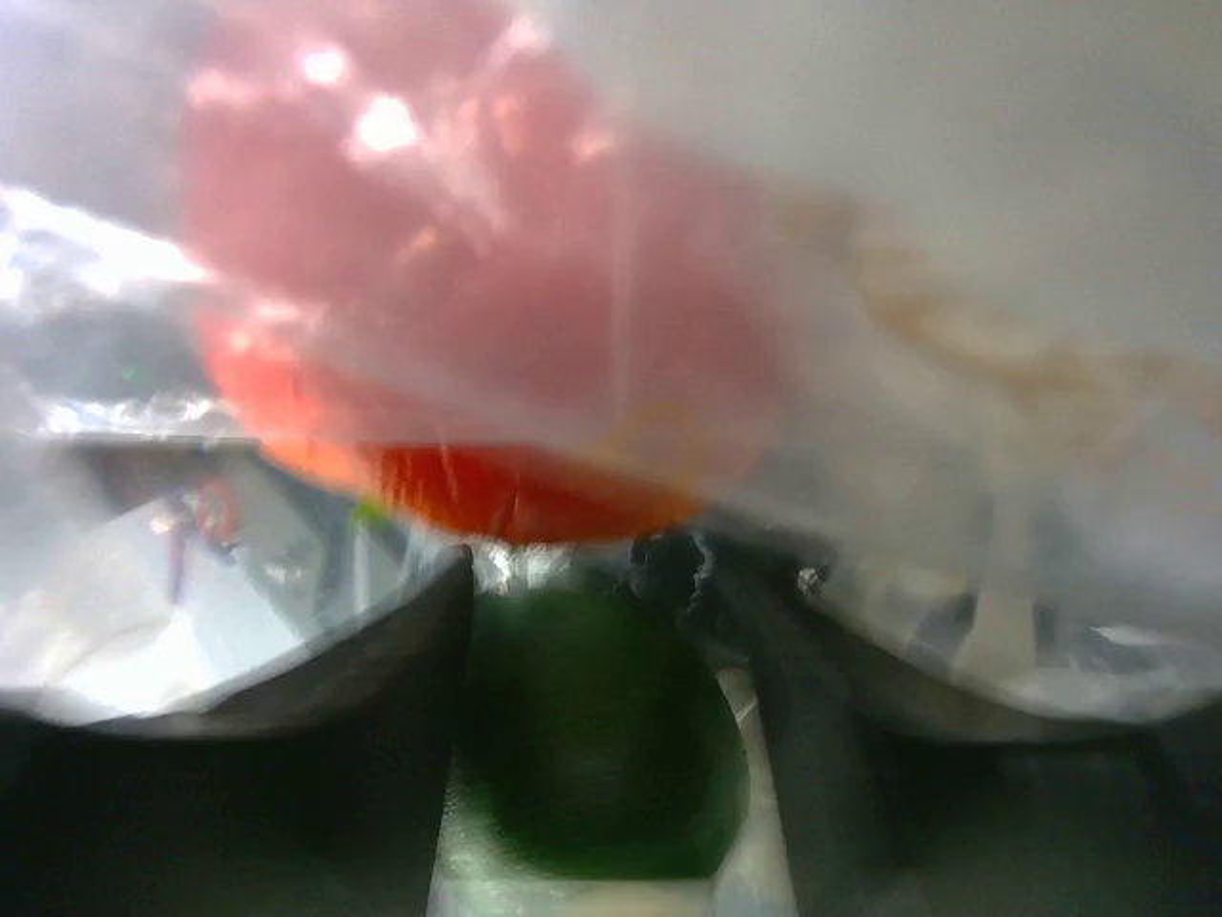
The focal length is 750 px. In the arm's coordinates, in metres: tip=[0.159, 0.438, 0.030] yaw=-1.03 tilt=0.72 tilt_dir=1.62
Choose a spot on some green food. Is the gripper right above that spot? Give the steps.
Green food: pixel (600, 763)
Where the gripper would land: (631, 546)
Offset right in the picture ≈ 0.027 m (measured in the arm's xy plane; from this camera angle, the point appears left of the landing spot)
Offset up in the picture ≈ -0.001 m
Picture right, in the arm's axes = (cos(yaw), sin(yaw)) = (cos(-1.03), sin(-1.03)) = (0.515, -0.857)
Picture up, in the arm's axes = (-sin(yaw), cos(yaw)) = (0.857, 0.515)
Move = offset right × picture right + offset up × picture up = 0.027 × (0.515, -0.857) + (-0.001) × (0.857, 0.515) = (0.013, -0.024) m
Target = tip + move = (0.159, 0.438) + (0.013, -0.024) = (0.172, 0.414) m
Distance to move = √(0.013² + (-0.024)²) = 0.027 m
Lined up (within 0.02 m)? 0.027 ≥ 0.02, so no
